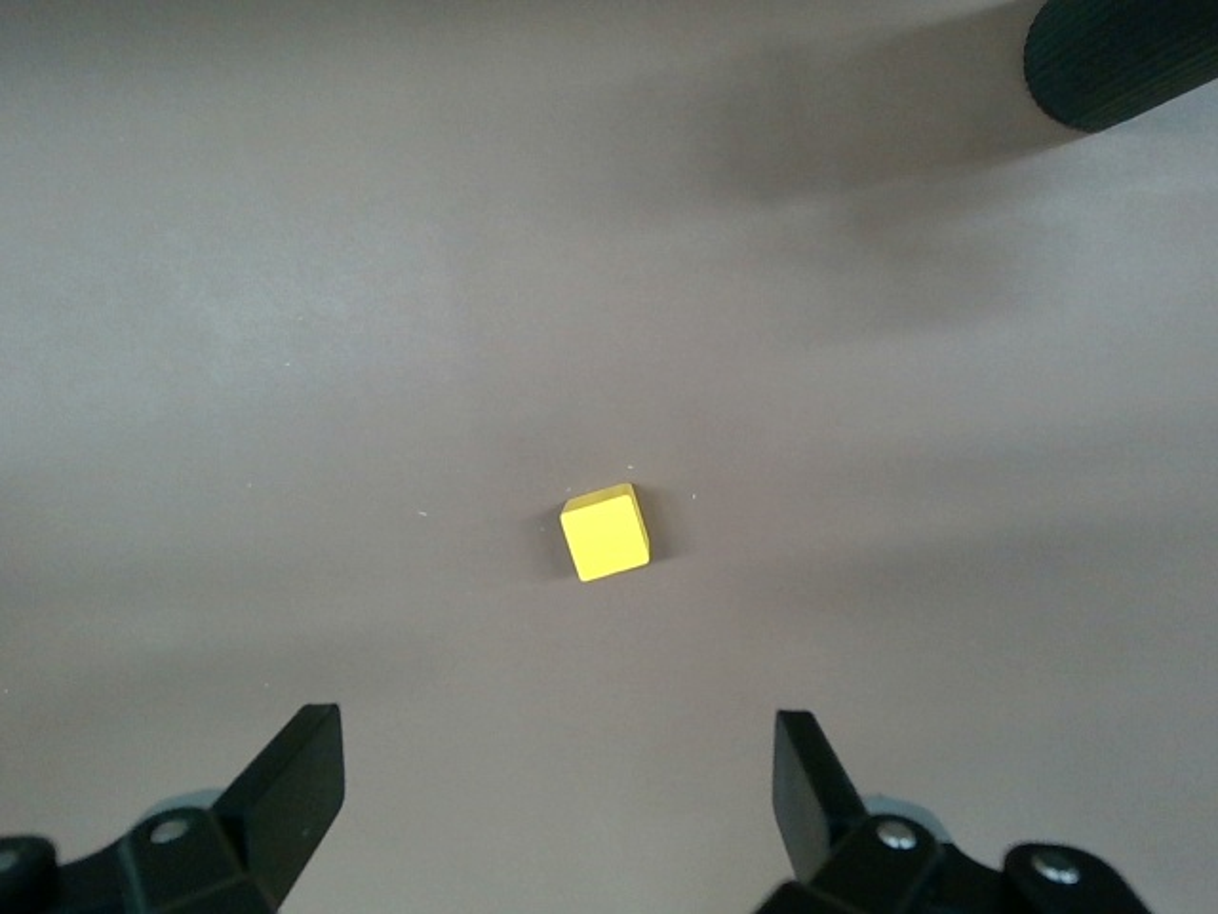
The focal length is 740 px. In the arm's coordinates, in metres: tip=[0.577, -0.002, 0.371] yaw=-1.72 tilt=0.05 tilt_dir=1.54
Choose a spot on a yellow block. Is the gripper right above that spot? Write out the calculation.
Yellow block: at (602, 522)
Where the gripper would land: (617, 479)
Error right in the image ≈ -0.009 m
Error up in the image ≈ -0.022 m
Image right, in the arm's axes = (cos(yaw), sin(yaw)) = (cos(-1.72), sin(-1.72)) = (-0.149, -0.989)
Image up, in the arm's axes = (-sin(yaw), cos(yaw)) = (0.989, -0.149)
Move = error right · image right + error up · image up = -0.009 · (-0.149, -0.989) + (-0.022) · (0.989, -0.149) = (-0.020, 0.012) m
Goal = tip + move = (0.577, -0.002) + (-0.020, 0.012) = (0.557, 0.010) m
Distance to move = √((-0.020)² + 0.012²) = 0.023 m
Lined up (within 0.02 m)? 0.023 ≥ 0.02, so no
